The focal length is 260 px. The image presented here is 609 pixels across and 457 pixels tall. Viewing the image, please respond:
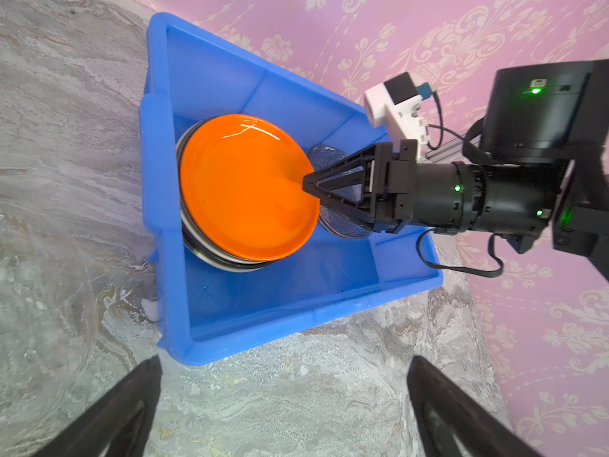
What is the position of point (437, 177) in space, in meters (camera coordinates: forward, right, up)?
(0.233, 0.115, 0.042)

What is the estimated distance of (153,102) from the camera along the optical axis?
0.164m

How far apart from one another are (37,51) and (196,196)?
0.617 ft

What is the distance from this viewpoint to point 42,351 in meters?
0.164

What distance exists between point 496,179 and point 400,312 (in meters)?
0.291

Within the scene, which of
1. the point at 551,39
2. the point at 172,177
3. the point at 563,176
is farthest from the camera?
the point at 551,39

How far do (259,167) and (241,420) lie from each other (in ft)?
0.767

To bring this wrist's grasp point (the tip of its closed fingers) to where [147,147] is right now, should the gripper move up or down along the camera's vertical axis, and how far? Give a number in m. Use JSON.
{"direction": "up", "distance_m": 0.097}

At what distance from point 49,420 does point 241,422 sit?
144 mm

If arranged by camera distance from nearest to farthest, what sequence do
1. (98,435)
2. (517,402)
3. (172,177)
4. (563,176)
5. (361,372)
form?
(98,435) → (172,177) → (563,176) → (361,372) → (517,402)

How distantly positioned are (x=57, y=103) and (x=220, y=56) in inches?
5.85

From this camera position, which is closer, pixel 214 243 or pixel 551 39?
pixel 214 243

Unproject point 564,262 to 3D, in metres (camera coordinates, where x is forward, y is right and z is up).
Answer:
(0.616, 0.570, -0.069)

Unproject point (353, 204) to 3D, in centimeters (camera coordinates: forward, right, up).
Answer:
(25.1, 4.6, 2.2)

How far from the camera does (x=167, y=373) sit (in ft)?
0.686

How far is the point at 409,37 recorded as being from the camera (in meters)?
0.427

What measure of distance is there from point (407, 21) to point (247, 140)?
327 mm

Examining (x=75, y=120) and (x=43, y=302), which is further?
(x=75, y=120)

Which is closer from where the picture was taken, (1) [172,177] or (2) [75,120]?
(1) [172,177]

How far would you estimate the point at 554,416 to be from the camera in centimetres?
61.4

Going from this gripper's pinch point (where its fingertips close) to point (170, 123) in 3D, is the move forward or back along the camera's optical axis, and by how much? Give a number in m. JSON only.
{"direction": "forward", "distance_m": 0.073}

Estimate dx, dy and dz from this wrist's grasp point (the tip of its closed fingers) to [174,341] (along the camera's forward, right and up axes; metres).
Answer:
(0.041, -0.063, -0.008)

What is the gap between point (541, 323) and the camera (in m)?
0.636

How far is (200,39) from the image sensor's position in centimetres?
20.6

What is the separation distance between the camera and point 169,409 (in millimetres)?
204

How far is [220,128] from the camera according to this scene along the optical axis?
25.1 centimetres

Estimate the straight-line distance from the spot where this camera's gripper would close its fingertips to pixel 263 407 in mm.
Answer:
201
